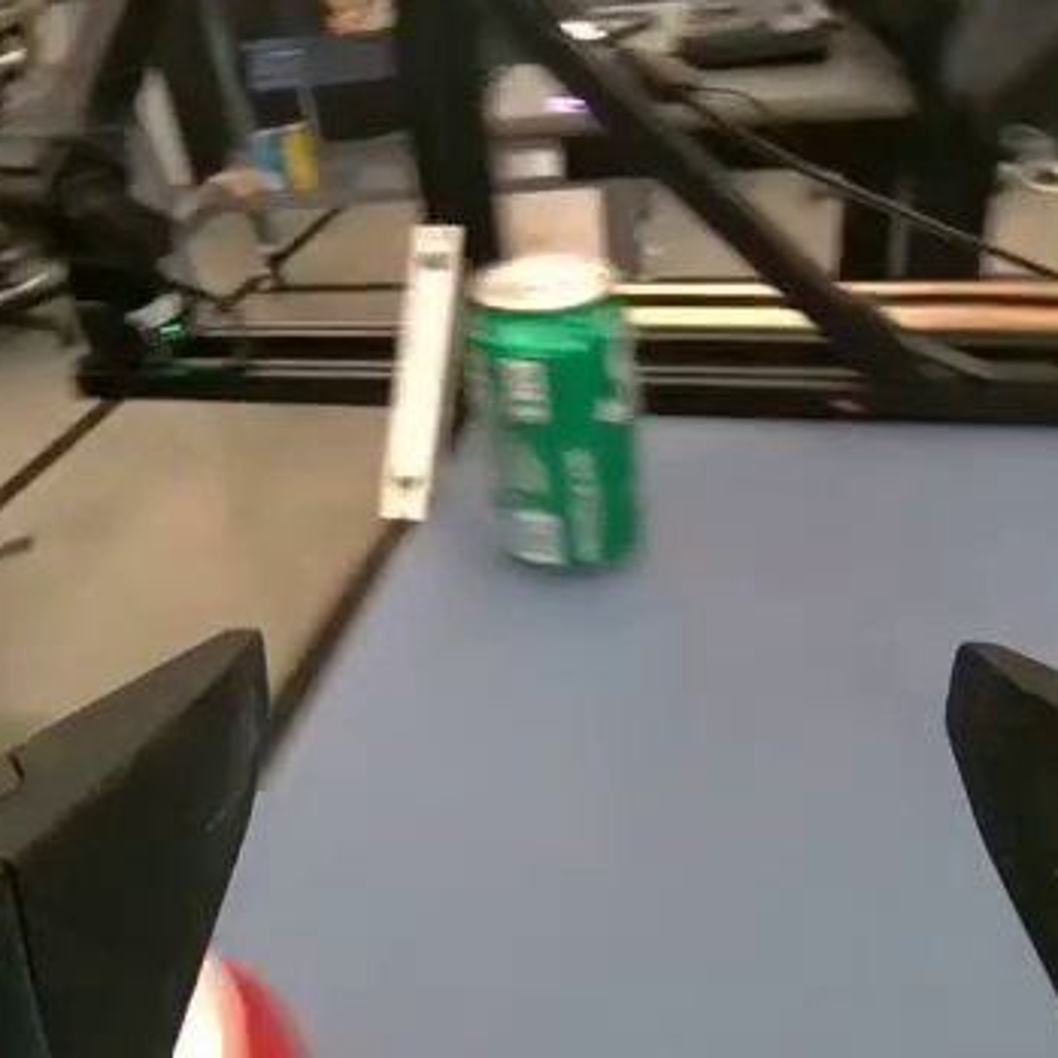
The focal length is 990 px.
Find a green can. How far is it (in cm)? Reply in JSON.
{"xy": [550, 410], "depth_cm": 37.4}
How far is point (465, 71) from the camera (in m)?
0.455
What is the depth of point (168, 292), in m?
0.627
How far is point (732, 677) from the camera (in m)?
0.364
